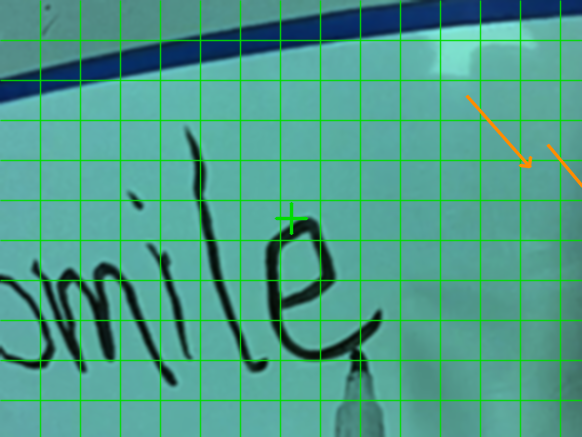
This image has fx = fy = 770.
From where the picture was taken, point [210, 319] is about 18.0 cm away.
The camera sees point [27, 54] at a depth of 57.9 cm.
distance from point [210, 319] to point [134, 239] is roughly 2.6 cm
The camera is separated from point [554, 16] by 12.7 cm.
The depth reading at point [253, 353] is 17.9 cm.
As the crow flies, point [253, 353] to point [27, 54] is 47.6 cm.
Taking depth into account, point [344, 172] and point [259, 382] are 5.9 cm apart.
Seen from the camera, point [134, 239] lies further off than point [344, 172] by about 2.5 cm.
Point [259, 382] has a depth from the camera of 18.1 cm.
